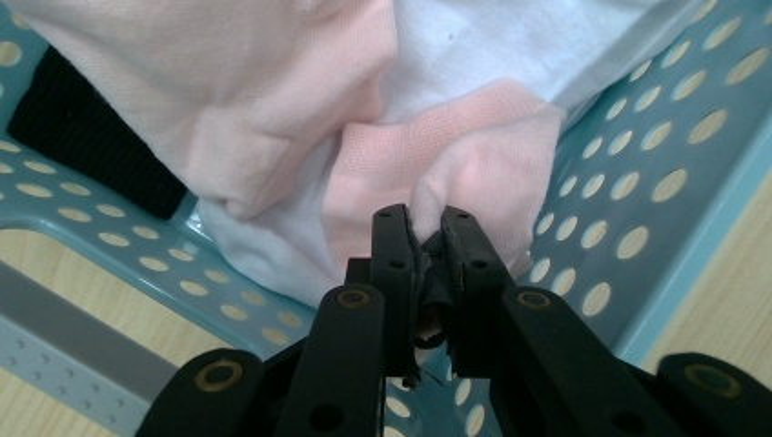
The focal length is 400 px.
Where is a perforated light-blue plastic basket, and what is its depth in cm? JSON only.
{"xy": [663, 161], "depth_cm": 9.5}
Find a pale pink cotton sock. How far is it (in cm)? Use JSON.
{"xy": [465, 159], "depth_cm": 11.3}
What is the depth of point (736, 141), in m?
0.078
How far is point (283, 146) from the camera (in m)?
0.123
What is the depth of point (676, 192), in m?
0.086
